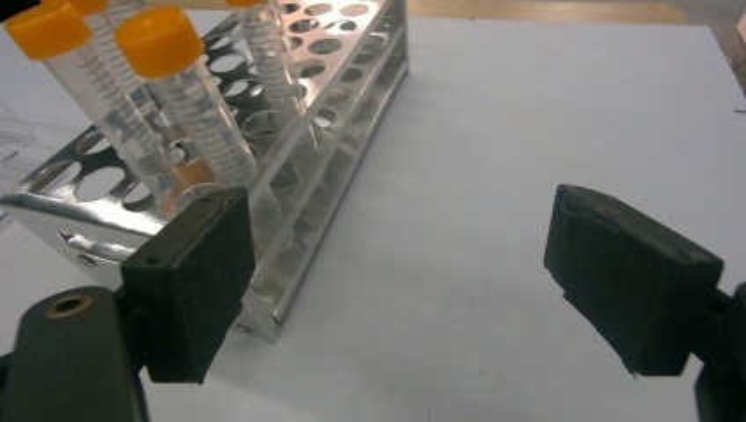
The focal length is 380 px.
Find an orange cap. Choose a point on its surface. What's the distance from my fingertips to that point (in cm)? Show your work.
Where the fingertips would meet: pixel (402, 233), depth ≈ 11.2 cm
Orange cap: pixel (159, 41), depth ≈ 10.5 cm
Ahead = object depth - fingertip depth = 10.5 - 11.2 = -0.7 cm
Right of the fingertips ≈ -6.8 cm
Down from the fingertips ≈ -5.4 cm
Straight-line distance = √(ahead² + right² + down²) = √((-0.7)² + (-6.8)² + (-5.4)²) = 8.7 cm
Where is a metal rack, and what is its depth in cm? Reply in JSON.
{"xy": [349, 34], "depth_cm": 21.4}
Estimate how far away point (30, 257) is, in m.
0.226
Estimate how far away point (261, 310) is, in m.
0.162
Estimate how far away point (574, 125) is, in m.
0.257
